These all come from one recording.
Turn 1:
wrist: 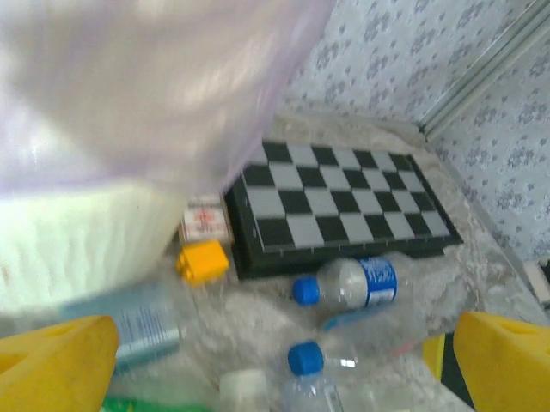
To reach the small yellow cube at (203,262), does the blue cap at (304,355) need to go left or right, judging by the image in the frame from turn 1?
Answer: left
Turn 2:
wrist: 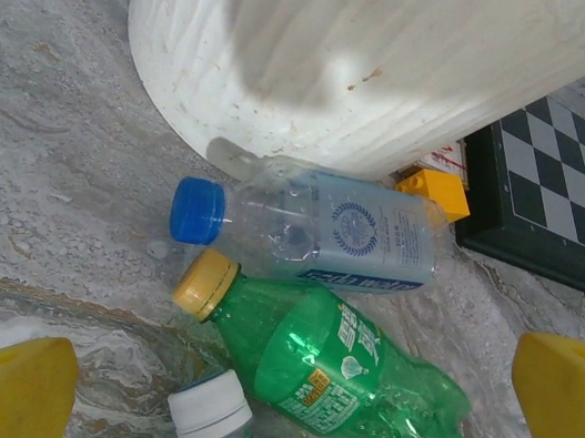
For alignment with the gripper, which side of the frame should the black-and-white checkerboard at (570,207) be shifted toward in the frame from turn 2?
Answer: left
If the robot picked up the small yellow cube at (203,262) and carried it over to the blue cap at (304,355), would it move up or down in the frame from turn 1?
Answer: down
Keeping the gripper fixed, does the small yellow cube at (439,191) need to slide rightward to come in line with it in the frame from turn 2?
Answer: no
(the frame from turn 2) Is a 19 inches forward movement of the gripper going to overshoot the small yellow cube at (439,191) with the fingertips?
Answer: yes
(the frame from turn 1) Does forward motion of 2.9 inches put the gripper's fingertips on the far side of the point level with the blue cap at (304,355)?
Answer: no
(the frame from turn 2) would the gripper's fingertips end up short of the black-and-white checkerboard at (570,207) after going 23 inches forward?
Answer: no
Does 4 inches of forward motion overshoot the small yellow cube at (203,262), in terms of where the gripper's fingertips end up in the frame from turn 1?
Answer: no
